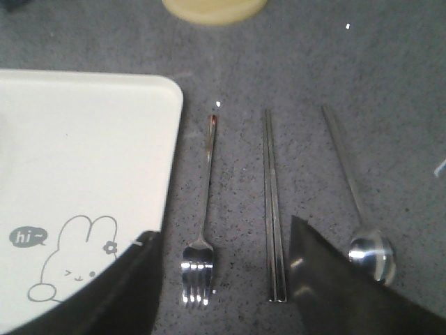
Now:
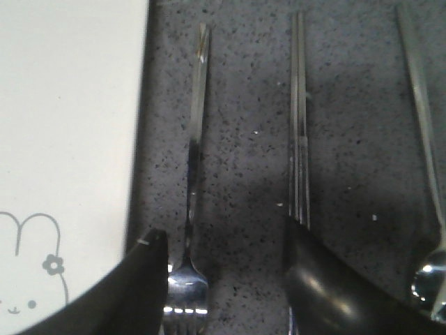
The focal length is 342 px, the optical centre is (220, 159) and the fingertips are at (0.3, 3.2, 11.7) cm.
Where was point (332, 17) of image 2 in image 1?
[286, 111]
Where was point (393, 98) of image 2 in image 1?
[325, 150]
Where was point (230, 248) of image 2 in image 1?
[228, 237]
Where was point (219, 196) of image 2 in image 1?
[221, 205]
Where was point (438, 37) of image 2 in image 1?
[348, 120]
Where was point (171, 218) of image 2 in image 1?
[190, 219]
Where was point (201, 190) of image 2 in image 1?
[210, 202]
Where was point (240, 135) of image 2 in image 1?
[234, 171]
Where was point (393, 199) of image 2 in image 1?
[332, 206]
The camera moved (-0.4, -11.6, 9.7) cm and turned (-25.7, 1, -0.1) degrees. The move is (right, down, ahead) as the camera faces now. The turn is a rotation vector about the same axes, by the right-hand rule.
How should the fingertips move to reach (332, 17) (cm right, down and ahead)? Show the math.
In image 1: (286, 111)
Lens distortion: small
With the camera's turn undone = (286, 111) rotated by (25.7, -1, 0.1) degrees = (292, -68)
Disparity in y = -68 - 17 = -85 px
Pixels from centre = -68 - 159 = -227 px
Depth = (focal length · move down - pixels from centre · move ahead) / disparity = (342 · (-11.6) - (-227) · 9.7) / (-85) = (-3967.2 - (-2201.9)) / (-85) = -1765.3 / (-85) = 20.8 cm
Right of the camera ≈ 6.7 cm
Down from the camera ≈ -8.5 cm
Offset = (right, down, depth) - fingertips = (6.7, -8.5, 20.8) - (0.3, 3.2, 11.7) = (6.4, -11.7, 9.1) cm
Between the fingers? no
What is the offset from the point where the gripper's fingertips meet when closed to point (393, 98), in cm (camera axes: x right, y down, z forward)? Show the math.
In image 1: (325, 150)
Lens distortion: small
With the camera's turn undone = (325, 150) rotated by (25.7, -1, 0.1) degrees = (331, -16)
Disparity in y = -16 - 98 = -114 px
Pixels from centre = -16 - 159 = -175 px
Depth = (focal length · move down - pixels from centre · move ahead) / disparity = (342 · (-11.6) - (-175) · 9.7) / (-114) = (-3967.2 - (-1697.5)) / (-114) = -2269.7 / (-114) = 19.9 cm
Right of the camera ≈ 9.9 cm
Down from the camera ≈ -3.5 cm
Offset = (right, down, depth) - fingertips = (9.9, -3.5, 19.9) - (0.3, 3.2, 11.7) = (9.6, -6.7, 8.2) cm
Between the fingers? no
